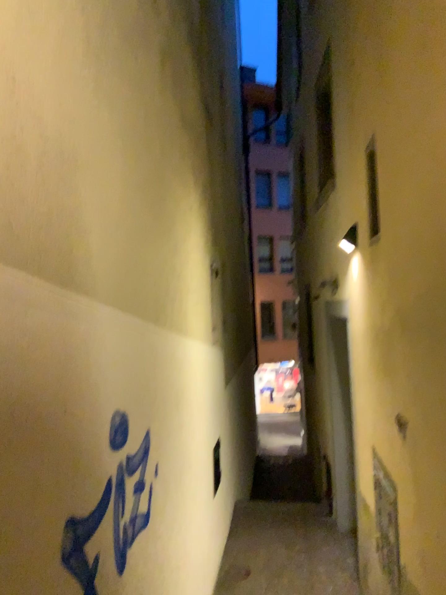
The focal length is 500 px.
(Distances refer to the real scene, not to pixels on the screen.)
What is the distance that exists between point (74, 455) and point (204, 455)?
9.42 ft

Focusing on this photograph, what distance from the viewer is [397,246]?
8.64 ft

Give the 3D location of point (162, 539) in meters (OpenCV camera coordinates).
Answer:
(-0.35, 1.45, 2.89)

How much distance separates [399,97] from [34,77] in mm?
1757

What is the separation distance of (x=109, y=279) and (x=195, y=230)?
2.11 metres

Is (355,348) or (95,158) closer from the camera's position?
(95,158)

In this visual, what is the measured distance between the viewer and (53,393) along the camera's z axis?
4.92 ft

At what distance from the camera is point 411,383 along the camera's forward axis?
2.37 metres

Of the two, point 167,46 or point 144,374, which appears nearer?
point 144,374

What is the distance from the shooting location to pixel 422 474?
2271mm

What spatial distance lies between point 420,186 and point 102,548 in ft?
6.44

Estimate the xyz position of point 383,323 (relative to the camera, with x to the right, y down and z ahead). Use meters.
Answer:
(1.04, 0.21, 3.20)

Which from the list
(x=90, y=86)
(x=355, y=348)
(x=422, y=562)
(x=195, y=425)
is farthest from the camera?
(x=195, y=425)

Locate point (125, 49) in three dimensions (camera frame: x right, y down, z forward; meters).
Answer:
(-0.47, -1.19, 2.43)

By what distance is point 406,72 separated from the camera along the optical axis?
7.66ft

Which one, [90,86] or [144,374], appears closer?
[90,86]

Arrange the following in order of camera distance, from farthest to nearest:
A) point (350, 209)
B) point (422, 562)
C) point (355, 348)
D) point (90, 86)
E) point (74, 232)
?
point (350, 209)
point (355, 348)
point (422, 562)
point (90, 86)
point (74, 232)

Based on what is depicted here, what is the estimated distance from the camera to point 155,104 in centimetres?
300

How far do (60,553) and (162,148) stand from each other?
2331 millimetres

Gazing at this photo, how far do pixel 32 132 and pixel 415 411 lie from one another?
200 cm

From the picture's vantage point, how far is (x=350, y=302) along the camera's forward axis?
429cm

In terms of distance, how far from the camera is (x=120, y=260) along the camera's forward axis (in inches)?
86.9

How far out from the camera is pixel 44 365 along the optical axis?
4.75 ft
